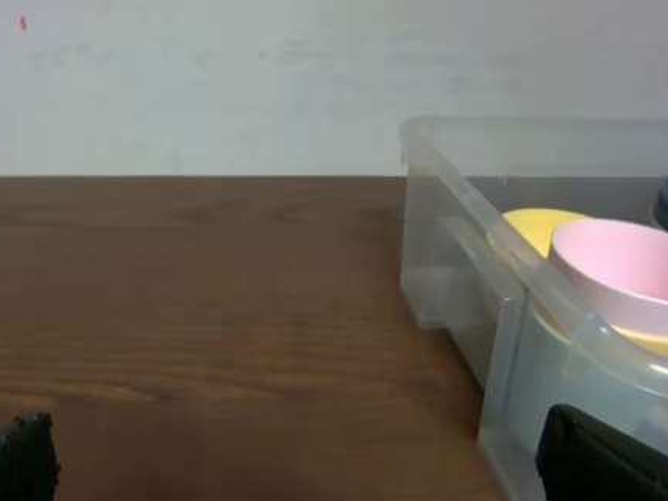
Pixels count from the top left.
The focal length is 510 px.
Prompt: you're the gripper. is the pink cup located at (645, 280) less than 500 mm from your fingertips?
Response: yes

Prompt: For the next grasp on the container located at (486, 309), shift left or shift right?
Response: right

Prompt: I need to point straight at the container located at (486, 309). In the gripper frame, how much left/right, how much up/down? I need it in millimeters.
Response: right by 111 mm; down by 80 mm

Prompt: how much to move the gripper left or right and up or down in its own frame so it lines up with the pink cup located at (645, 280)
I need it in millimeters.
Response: right by 173 mm; down by 45 mm

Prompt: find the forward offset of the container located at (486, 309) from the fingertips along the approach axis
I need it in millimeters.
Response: 170 mm

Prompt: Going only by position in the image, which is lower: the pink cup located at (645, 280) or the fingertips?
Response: the fingertips

